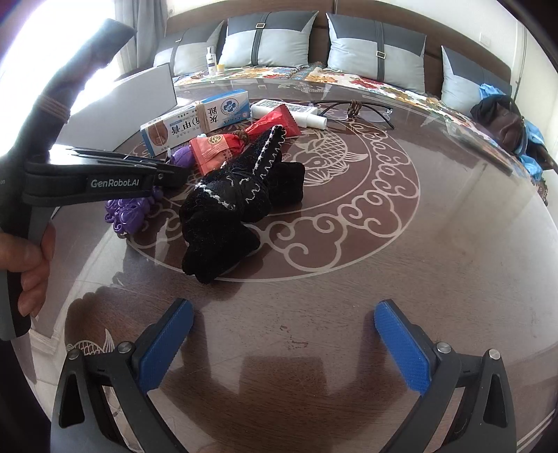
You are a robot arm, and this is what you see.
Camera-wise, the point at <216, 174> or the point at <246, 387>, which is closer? The point at <246, 387>.
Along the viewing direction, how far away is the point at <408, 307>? Roughly 11.2 cm.
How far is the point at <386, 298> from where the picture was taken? Roughly 11.6 cm.
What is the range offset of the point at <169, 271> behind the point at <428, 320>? Roughly 2.2 cm.
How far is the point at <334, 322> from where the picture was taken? Roughly 10.9 cm.
